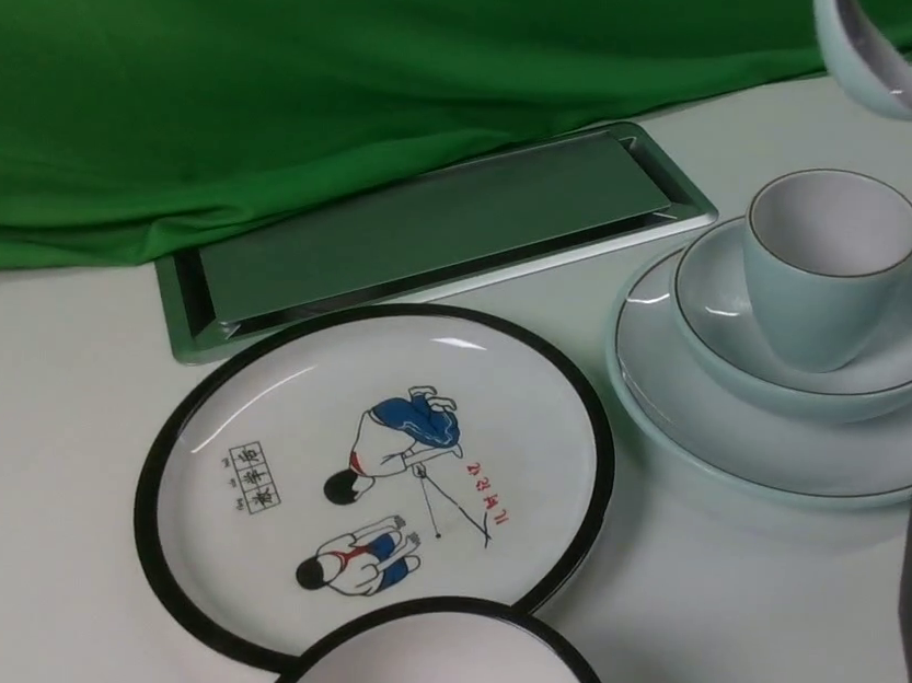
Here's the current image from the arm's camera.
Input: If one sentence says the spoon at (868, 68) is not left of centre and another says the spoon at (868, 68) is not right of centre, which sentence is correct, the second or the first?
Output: The first.
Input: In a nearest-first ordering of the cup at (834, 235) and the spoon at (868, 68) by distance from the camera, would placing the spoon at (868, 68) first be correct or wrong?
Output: Correct.
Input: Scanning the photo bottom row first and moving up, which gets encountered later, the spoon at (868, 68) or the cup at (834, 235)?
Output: The spoon.
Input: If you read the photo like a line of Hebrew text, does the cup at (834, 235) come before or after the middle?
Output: Before.
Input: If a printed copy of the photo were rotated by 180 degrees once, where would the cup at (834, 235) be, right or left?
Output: Left.
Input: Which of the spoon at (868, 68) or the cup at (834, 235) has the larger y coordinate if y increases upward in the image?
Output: The spoon.
